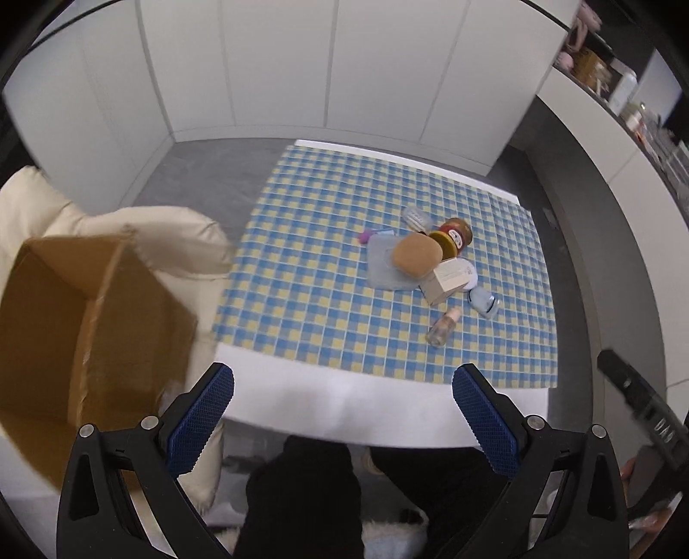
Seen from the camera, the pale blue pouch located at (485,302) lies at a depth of 406 mm.
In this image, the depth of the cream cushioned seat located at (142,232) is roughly 321 mm.
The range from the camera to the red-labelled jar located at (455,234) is 392 mm.
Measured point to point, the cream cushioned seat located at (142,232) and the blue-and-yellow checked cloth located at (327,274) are 307 mm apart.
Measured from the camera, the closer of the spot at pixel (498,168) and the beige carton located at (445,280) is the beige carton located at (445,280).
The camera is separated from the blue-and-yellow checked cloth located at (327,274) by 396 mm.
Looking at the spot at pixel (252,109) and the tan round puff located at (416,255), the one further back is the spot at pixel (252,109).
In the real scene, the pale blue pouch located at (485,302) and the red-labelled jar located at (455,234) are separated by 127 mm, point to point.
